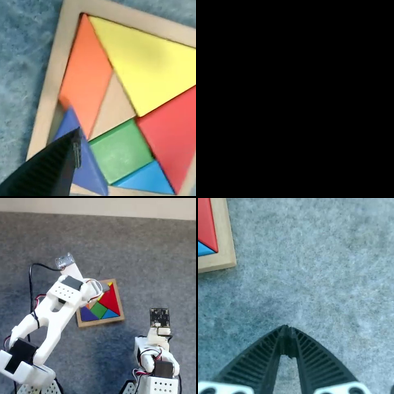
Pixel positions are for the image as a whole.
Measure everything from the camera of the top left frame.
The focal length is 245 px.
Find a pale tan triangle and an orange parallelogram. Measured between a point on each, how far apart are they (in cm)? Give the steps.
Pale tan triangle: pixel (114, 108), depth ≈ 15.4 cm
Orange parallelogram: pixel (85, 79), depth ≈ 14.6 cm
Offset in the image plane ≈ 2.5 cm
Depth offset = 15.4 - 14.6 = 0.8 cm
Total distance = √(offset in the image plane² + depth offset²) = √(2.5² + 0.8²) = 2.6 cm
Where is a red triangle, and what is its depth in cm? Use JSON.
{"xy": [186, 121], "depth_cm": 16.4}
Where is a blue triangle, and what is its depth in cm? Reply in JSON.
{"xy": [147, 179], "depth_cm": 17.1}
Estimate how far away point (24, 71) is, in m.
0.147
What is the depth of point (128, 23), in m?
0.141
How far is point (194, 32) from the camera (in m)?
0.149
